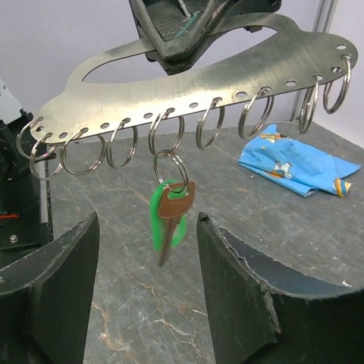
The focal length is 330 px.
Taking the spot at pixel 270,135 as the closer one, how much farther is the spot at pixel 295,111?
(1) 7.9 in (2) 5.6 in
(1) 7.9 in
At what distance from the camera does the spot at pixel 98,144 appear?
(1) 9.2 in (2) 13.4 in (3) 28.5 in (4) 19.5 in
(3) 28.5 in
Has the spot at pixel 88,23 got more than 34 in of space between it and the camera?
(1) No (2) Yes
(1) No
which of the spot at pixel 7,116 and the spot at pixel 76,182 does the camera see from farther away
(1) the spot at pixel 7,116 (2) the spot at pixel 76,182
(2) the spot at pixel 76,182
